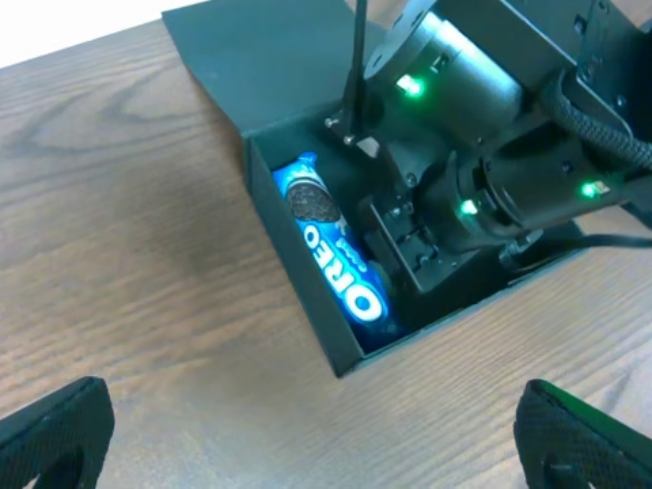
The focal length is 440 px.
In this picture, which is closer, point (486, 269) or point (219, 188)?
point (486, 269)

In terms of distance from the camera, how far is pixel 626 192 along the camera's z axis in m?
0.17

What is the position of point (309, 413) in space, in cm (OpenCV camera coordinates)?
(-1.3, 12.6, 32.7)

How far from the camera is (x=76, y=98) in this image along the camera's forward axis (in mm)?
410

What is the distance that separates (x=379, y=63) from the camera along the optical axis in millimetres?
191

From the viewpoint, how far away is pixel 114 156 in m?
0.39

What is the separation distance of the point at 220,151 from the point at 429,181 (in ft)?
0.73

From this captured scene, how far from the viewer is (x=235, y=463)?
30.7 cm

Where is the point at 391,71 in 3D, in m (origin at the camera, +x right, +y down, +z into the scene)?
(0.026, -0.070, 0.178)

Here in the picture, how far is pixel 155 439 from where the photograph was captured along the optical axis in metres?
0.31

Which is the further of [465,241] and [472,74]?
[465,241]

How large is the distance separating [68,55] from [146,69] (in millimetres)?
79

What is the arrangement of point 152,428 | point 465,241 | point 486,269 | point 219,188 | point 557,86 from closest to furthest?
point 557,86 → point 465,241 → point 152,428 → point 486,269 → point 219,188

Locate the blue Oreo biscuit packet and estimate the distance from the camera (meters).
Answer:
[334,261], 0.329 meters

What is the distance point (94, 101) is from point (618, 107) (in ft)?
1.38

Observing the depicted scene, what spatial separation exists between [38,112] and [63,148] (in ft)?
0.16

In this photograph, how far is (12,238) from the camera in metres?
0.35

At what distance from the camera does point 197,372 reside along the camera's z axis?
328mm
